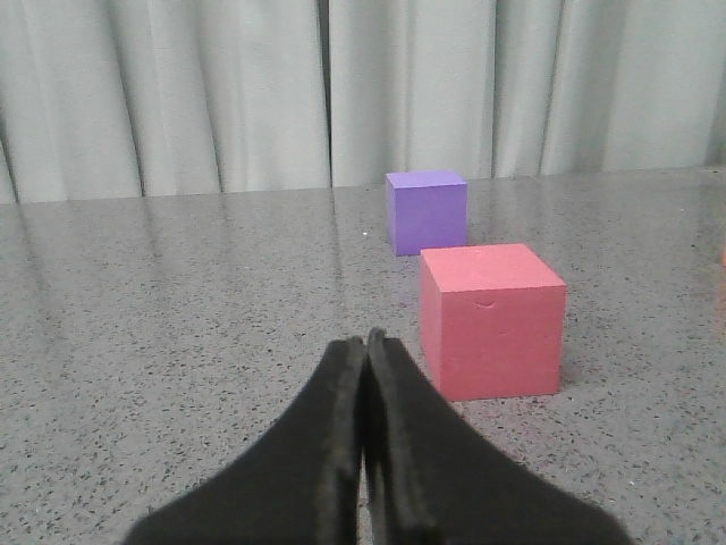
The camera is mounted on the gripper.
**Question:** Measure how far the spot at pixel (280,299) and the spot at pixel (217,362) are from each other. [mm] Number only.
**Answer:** 87

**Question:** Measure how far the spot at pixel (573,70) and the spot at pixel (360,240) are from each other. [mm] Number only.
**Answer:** 377

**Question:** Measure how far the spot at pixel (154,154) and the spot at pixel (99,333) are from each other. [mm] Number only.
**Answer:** 391

